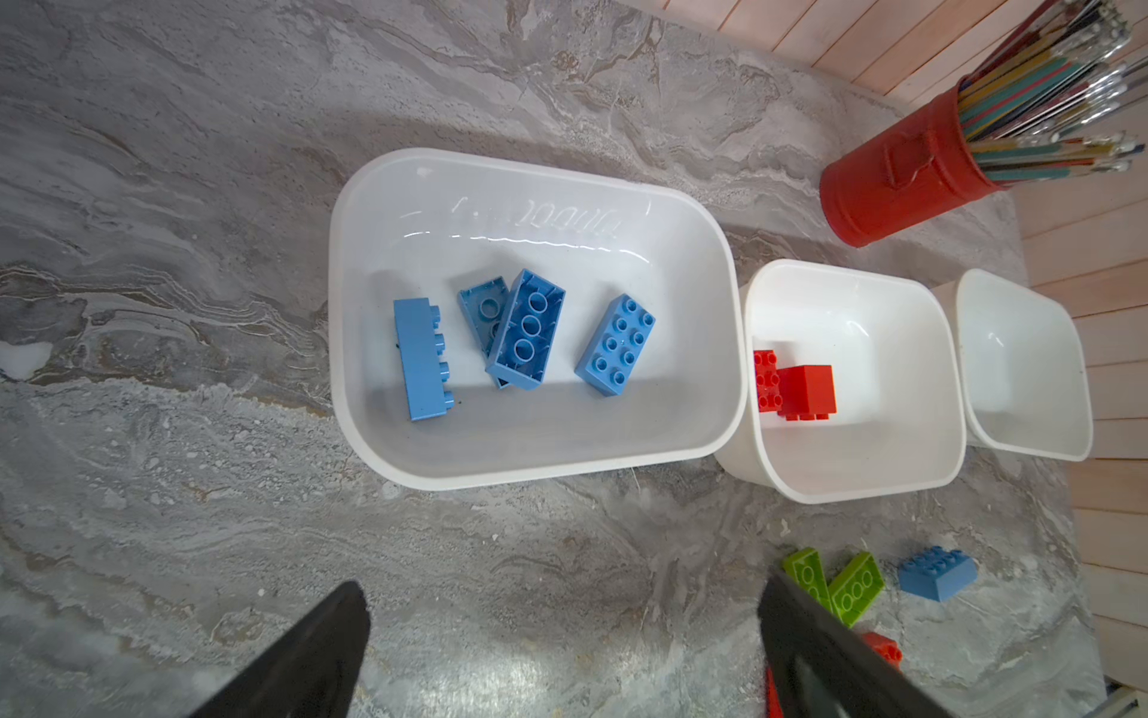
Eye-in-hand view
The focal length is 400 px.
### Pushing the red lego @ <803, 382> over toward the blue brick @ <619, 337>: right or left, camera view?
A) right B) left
B

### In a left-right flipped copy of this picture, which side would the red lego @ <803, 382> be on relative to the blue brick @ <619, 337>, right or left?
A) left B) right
A

